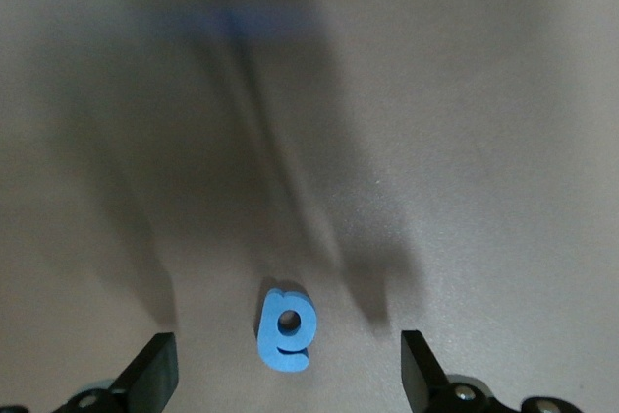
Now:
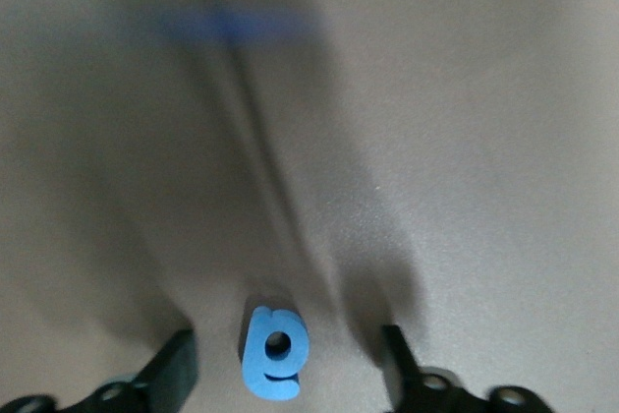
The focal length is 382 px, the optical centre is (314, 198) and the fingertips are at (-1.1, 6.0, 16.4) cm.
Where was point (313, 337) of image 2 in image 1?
[320, 316]
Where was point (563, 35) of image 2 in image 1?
[546, 41]
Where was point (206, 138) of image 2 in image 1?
[212, 130]
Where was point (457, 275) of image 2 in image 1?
[451, 261]
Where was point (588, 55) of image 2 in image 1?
[570, 59]
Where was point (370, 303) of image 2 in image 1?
[373, 287]
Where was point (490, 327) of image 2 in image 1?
[483, 309]
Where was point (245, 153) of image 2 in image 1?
[251, 146]
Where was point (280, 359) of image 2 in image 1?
[291, 335]
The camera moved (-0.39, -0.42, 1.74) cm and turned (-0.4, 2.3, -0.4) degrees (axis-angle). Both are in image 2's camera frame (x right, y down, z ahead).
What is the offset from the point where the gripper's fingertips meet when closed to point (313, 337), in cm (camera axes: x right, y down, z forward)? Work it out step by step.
Same point in image 1: (320, 316)
Lens distortion: small
Corrected for the turn = (320, 316) rotated by (0.4, -2.3, 0.4) degrees = (304, 313)
Disparity in y = 313 - 337 = -24 px
Pixels from centre = 313 - 198 = 115 px
Depth = (focal length * move down - pixels from centre * move ahead) / disparity = (382 * (-0.42) - 115 * 1.74) / (-24) = (-160.44 - 200.1) / (-24) = -360.54 / (-24) = 15.0 cm
Right of the camera = (x - centre x) * depth / focal length = (313 - 314) * 15.0 / 382 = 0.0 cm
Down from the camera = (y - centre y) * depth / focal length = (337 - 198) * 15.0 / 382 = 5.5 cm
Offset = (right, down, depth) - fingertips = (0.0, 5.5, 15.0) - (-1.1, 6.0, 16.4) = (1.1, -0.5, -1.4) cm
If I closed now, would that point be between the fingertips? yes
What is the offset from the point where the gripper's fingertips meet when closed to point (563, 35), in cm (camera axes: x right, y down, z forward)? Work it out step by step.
Same point in image 1: (546, 41)
Lens distortion: small
Corrected for the turn = (546, 41) rotated by (0.4, -2.3, 0.4) degrees = (527, 43)
Disparity in x = 527 - 563 = -36 px
Pixels from centre = 527 - 314 = 213 px
Depth = (focal length * move right - pixels from centre * move ahead) / disparity = (382 * (-0.39) - 213 * 1.74) / (-36) = (-148.98 - 370.62) / (-36) = -519.6 / (-36) = 14.4 cm
Right of the camera = (x - centre x) * depth / focal length = (563 - 314) * 14.4 / 382 = 9.4 cm
Down from the camera = (y - centre y) * depth / focal length = (35 - 198) * 14.4 / 382 = -6.1 cm
Offset = (right, down, depth) - fingertips = (9.4, -6.1, 14.4) - (-1.1, 6.0, 16.4) = (10.5, -12.1, -2.0) cm
If I closed now, would that point be between the fingertips? no
